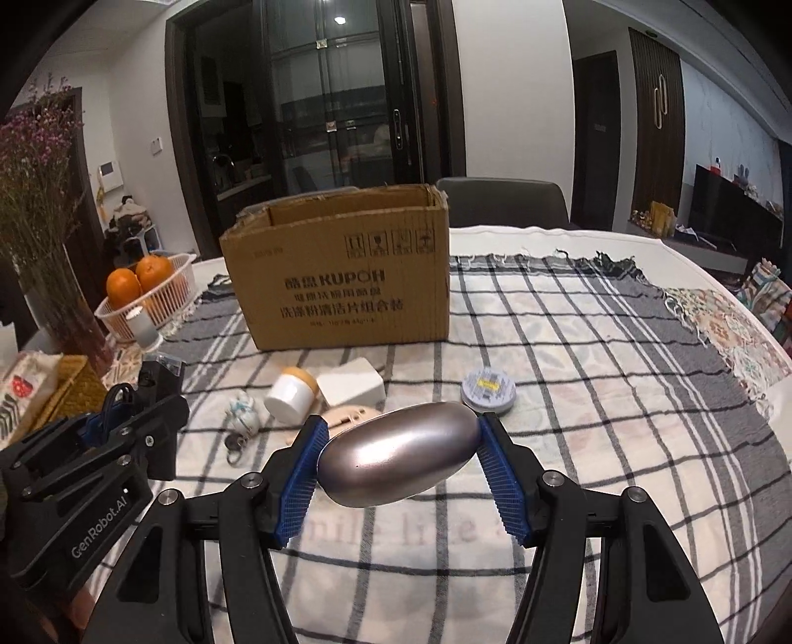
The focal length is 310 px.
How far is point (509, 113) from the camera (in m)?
1.079
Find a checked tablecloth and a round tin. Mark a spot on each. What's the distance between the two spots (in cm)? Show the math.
Checked tablecloth: pixel (618, 377), depth ≈ 26.8 cm
Round tin: pixel (488, 389), depth ≈ 25.7 cm
Offset across the image ≈ 16.0 cm
Depth offset = 26.8 - 25.7 = 1.1 cm
Distance = √(offset across the image² + depth offset²) = √(16.0² + 1.1²) = 16.0 cm
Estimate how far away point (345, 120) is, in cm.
122.6
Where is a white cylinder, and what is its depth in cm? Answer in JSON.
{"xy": [290, 394], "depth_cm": 24.8}
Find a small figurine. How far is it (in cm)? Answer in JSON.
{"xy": [243, 414], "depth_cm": 24.5}
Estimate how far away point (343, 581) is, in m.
0.153
